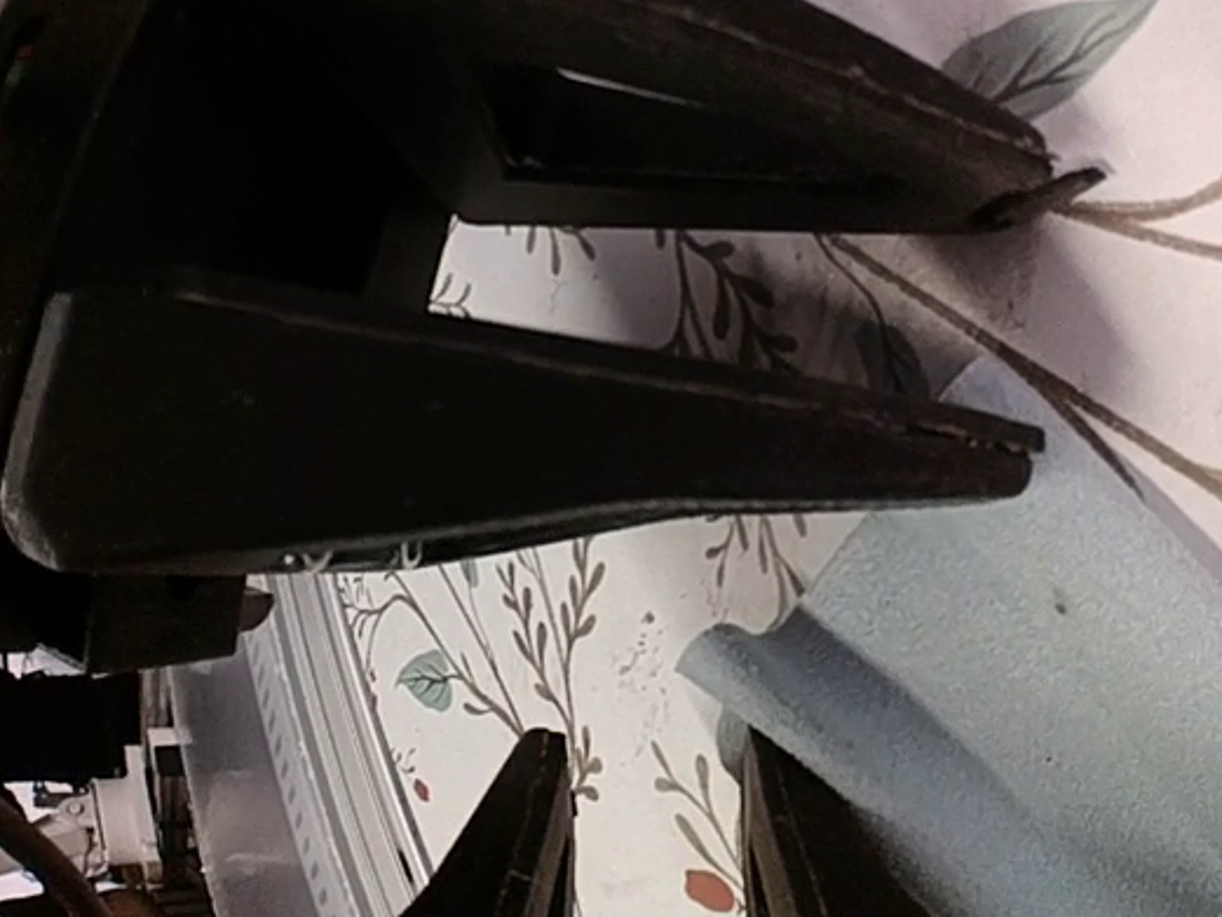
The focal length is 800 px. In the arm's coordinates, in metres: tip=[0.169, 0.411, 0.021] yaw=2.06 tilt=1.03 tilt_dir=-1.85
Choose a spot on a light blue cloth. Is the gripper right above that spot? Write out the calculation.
Light blue cloth: at (1047, 704)
Going straight down, the gripper lands at: (731, 737)
Gap right in the picture ≈ 0.047 m
Gap up in the picture ≈ 0.011 m
Picture right, in the arm's axes = (cos(yaw), sin(yaw)) = (cos(2.06), sin(2.06)) = (-0.470, 0.883)
Picture up, in the arm's axes = (-sin(yaw), cos(yaw)) = (-0.883, -0.470)
Move = gap right × picture right + gap up × picture up = 0.047 × (-0.470, 0.883) + 0.011 × (-0.883, -0.470) = (-0.032, 0.036) m
Target = tip + move = (0.169, 0.411) + (-0.032, 0.036) = (0.137, 0.447) m
Length of the move = √((-0.032)² + 0.036²) = 0.048 m
Lined up (within 0.02 m)? 0.048 ≥ 0.02, so no
